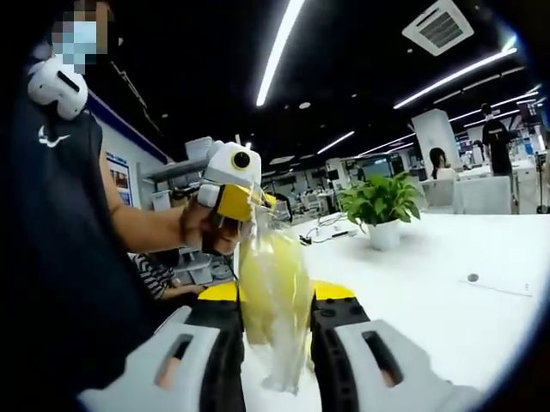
Between the pale yellow silicone block at (273, 283) and the green plant at (380, 199), what's the distance (centimetres)?
64.3 centimeters

State how much farther from the camera the green plant at (380, 199) is than the pale yellow silicone block at (273, 283). Use centimetres.
51.2 centimeters

How far is the spot at (224, 232) from the spot at (243, 103) (centimetres)?
328.2 centimeters

Report the depth value at the spot at (303, 184). Use centimetres.
572.7 centimeters

Could you check if the spot at (243, 103) is closer to the camera than 100 centimeters?
no

So how far away from us is the spot at (157, 261) in this picture (centimetres)?
111.2 centimeters

